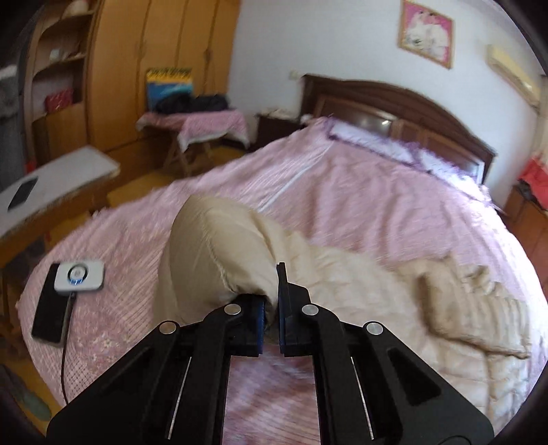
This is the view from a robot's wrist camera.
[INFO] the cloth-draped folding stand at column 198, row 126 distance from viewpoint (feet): 4.0
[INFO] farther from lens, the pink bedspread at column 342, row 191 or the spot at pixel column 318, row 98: spot at pixel column 318, row 98
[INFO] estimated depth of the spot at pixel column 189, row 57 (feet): 4.4
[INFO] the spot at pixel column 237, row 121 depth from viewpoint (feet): 5.0
